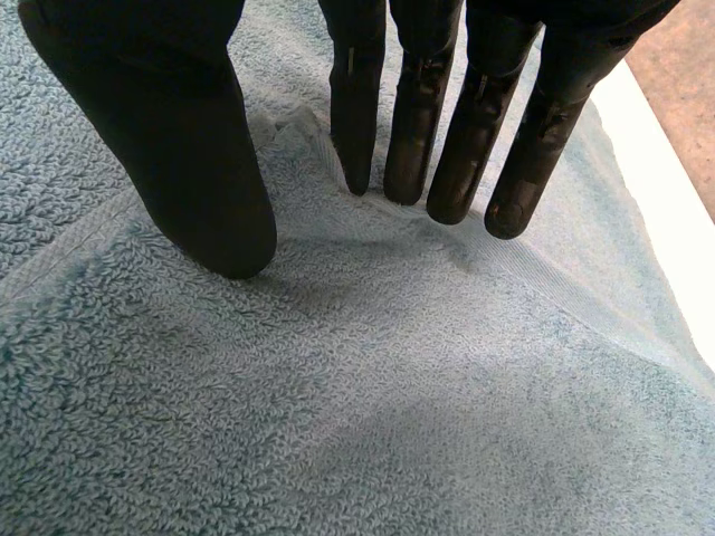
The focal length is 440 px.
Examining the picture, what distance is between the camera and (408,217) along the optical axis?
0.183 meters

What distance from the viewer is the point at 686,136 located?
0.537 meters

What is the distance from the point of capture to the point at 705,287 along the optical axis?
0.392m

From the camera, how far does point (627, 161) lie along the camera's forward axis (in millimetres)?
420

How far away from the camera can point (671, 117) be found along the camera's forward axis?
553 millimetres

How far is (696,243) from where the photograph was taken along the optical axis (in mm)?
431

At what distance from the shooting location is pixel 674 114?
0.552 metres

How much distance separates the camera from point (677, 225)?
16.64 inches

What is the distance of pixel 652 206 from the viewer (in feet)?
1.333
